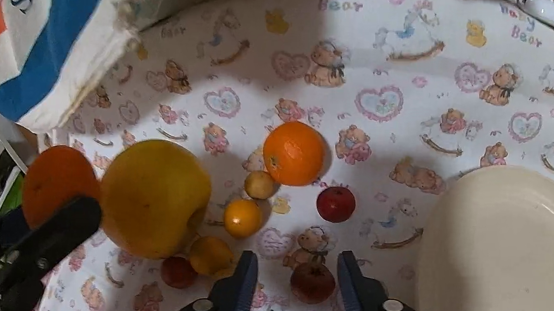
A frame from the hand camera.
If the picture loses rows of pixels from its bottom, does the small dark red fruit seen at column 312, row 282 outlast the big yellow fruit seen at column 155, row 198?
no
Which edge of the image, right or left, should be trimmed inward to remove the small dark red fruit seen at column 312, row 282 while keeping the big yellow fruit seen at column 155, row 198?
right
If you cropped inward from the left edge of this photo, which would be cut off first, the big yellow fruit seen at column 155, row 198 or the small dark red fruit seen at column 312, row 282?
the big yellow fruit
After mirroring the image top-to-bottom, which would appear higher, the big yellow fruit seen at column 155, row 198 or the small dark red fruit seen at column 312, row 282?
the small dark red fruit
